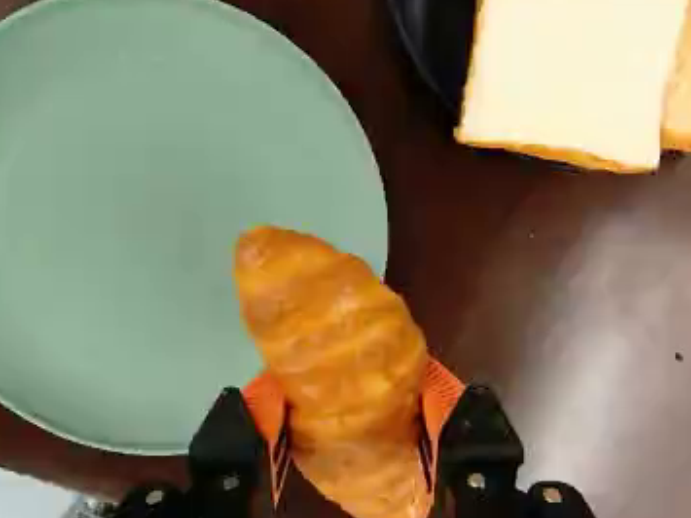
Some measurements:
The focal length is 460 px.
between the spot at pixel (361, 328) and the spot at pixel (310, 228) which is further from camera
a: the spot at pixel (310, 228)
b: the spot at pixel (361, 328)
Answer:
a
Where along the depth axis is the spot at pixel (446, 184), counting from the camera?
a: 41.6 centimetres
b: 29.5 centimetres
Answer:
b
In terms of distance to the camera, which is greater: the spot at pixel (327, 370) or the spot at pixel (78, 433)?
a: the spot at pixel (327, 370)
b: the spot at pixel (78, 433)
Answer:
b
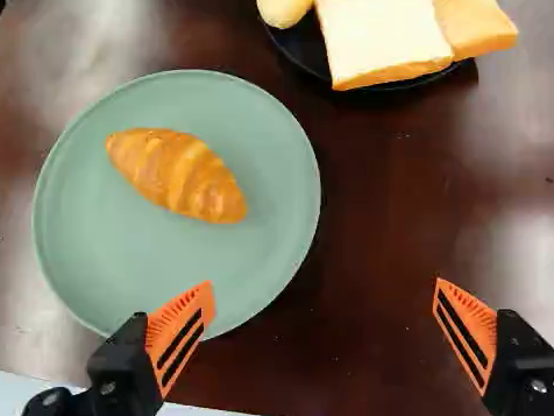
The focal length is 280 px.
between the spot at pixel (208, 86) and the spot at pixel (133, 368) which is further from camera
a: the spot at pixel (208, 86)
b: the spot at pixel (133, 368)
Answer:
a
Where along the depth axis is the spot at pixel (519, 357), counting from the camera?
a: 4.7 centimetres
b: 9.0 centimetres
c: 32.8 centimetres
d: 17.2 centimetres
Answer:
b
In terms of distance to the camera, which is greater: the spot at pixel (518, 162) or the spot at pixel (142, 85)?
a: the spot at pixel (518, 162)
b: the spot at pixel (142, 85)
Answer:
b
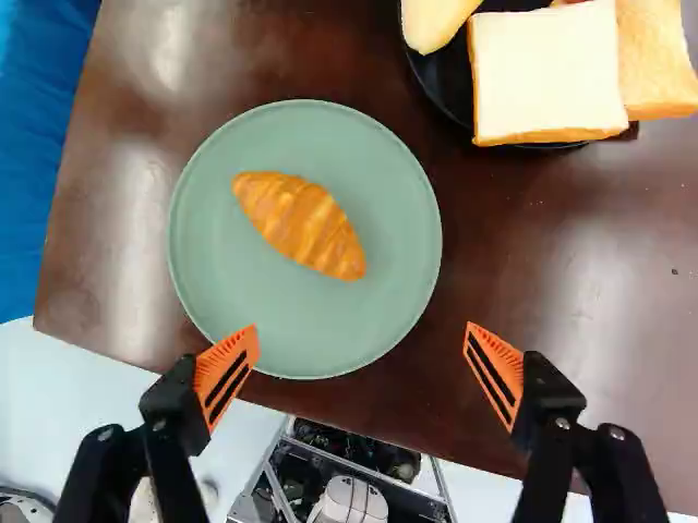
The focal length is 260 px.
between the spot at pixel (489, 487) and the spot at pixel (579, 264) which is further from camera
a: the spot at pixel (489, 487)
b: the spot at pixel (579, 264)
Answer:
a
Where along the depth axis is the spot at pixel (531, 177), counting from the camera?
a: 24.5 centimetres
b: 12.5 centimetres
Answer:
a
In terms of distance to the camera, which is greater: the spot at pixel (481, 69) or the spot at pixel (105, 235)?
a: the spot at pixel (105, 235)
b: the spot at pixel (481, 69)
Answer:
a
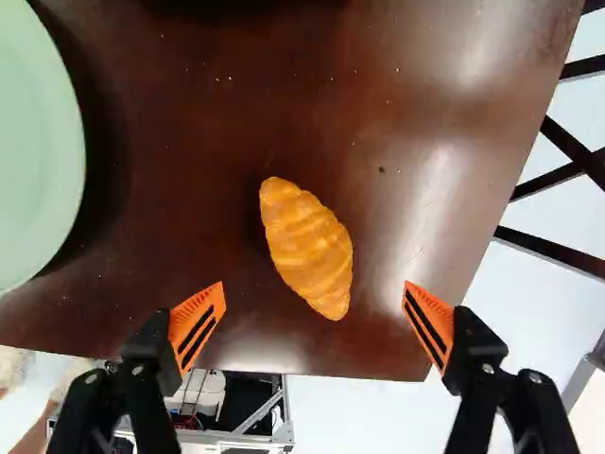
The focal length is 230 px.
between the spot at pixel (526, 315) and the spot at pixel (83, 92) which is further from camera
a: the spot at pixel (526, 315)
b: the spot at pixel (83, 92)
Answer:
a
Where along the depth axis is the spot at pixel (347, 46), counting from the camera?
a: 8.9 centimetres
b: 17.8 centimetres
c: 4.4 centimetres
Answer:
b
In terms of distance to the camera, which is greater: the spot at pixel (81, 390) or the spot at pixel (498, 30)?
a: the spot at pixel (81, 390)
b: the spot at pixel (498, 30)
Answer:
b
